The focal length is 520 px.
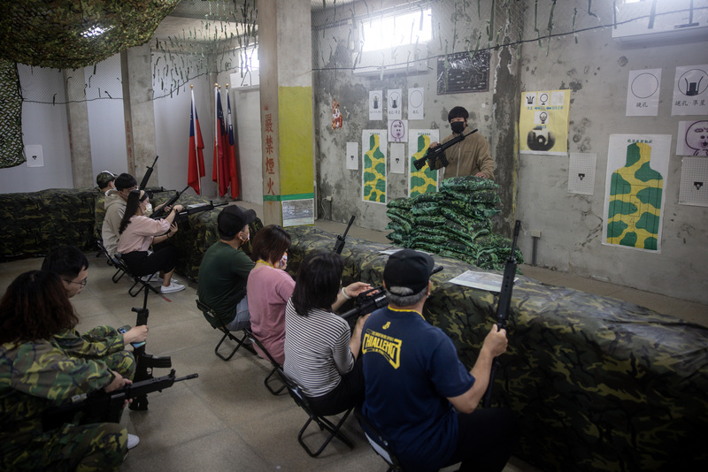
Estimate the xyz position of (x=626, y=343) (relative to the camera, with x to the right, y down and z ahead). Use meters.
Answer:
(1.15, 0.45, 2.19)

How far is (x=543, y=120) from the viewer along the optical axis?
598 cm

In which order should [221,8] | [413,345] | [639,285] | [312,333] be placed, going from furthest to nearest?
1. [221,8]
2. [639,285]
3. [312,333]
4. [413,345]

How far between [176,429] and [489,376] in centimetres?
208

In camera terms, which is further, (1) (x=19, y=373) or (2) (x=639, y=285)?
(2) (x=639, y=285)

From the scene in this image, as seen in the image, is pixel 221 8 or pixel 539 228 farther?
pixel 221 8

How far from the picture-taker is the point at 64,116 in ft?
35.6

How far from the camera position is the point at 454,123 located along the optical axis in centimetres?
536

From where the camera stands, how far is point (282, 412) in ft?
11.3

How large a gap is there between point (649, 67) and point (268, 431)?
4.79 meters

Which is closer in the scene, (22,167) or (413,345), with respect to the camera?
(413,345)

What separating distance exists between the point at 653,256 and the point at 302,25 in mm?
4208

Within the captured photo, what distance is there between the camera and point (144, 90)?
9.45 m

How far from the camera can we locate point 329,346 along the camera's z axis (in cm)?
262

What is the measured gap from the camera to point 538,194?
20.2 ft

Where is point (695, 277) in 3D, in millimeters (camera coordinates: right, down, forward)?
(3249, 392, 4953)

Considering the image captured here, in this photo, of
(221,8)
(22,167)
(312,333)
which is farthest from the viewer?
(22,167)

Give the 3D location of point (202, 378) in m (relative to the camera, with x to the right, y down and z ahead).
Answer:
(-1.14, 1.08, 3.92)

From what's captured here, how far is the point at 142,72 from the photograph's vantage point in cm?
940

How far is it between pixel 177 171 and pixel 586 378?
39.4 feet

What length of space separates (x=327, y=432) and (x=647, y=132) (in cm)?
426

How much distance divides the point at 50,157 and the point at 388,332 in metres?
11.0

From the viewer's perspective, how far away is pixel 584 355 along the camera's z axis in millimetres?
2322
